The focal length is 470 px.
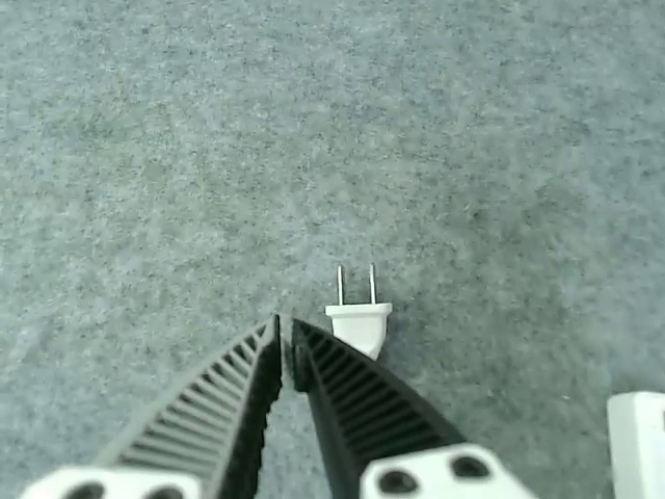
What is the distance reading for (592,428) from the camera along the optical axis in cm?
16.2

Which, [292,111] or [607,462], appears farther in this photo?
[292,111]

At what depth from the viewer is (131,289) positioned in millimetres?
180

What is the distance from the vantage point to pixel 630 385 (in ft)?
0.546

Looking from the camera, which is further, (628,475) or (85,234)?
(85,234)

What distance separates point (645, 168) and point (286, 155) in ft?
0.483

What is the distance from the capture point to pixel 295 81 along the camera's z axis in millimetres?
212

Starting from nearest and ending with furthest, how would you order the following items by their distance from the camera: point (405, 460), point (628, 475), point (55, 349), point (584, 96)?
point (405, 460), point (628, 475), point (55, 349), point (584, 96)

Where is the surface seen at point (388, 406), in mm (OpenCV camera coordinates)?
(13, 32, 92)

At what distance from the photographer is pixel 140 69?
217 millimetres

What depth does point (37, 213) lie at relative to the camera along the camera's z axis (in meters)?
0.193

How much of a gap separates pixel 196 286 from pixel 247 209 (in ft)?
0.119

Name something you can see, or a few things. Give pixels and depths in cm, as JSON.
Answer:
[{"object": "white block", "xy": [639, 438], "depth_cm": 14.4}, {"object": "loose two-prong plug", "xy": [358, 323], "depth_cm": 16.2}]

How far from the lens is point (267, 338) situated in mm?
115

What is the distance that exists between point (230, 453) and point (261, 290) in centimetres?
10.2

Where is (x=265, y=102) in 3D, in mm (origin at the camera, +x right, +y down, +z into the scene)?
(-25, -62, 208)

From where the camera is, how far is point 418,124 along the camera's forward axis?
204 millimetres
